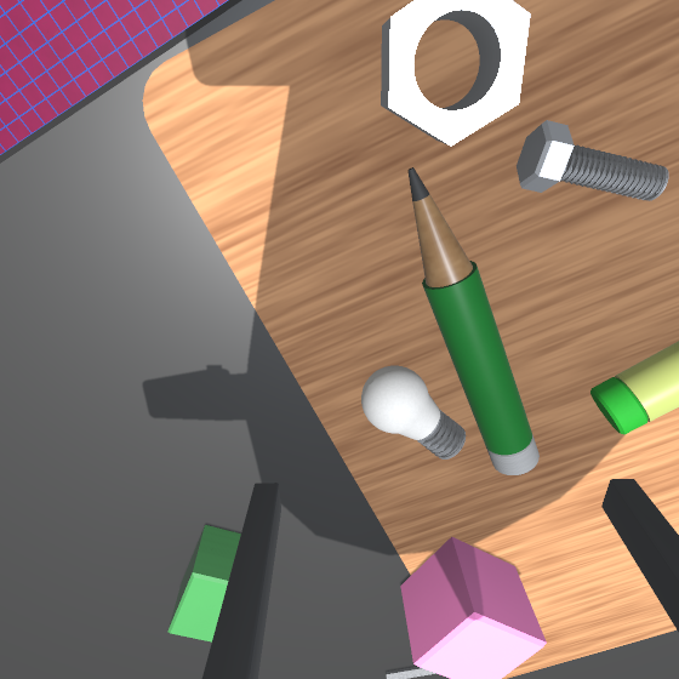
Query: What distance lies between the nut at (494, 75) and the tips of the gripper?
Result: 0.101 metres
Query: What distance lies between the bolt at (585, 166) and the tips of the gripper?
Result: 0.095 metres
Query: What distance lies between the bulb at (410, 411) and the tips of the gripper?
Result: 0.042 metres
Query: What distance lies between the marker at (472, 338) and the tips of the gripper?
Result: 0.053 metres
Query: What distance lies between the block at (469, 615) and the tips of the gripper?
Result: 0.096 metres
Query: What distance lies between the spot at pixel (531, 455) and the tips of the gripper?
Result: 0.073 metres
